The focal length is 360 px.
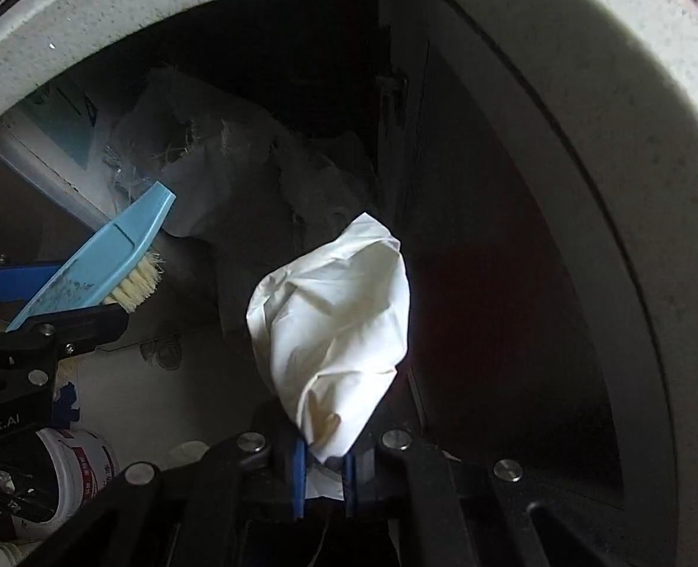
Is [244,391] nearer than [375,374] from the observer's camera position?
No

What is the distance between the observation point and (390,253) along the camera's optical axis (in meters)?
0.098

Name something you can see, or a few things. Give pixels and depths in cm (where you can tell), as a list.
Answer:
- crumpled white glove [335,323]: 9.0 cm
- white bucket [76,472]
- brush [100,264]: 12.5 cm

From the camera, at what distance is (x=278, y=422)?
86 mm

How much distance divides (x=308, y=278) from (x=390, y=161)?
0.336 metres

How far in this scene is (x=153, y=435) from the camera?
0.729 meters

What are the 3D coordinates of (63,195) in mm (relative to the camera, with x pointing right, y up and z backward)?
(-289, 89, -272)

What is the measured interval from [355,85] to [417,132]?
0.199m

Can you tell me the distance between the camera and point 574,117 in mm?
86

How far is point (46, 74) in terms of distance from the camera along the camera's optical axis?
12.2 centimetres

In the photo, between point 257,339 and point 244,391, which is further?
point 244,391

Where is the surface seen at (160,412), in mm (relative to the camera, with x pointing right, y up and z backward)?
(-453, -320, -748)

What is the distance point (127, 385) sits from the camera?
763 mm

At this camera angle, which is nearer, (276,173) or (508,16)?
(508,16)

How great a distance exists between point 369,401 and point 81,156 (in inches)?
15.63

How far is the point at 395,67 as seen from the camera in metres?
0.270

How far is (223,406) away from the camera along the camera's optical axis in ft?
2.488
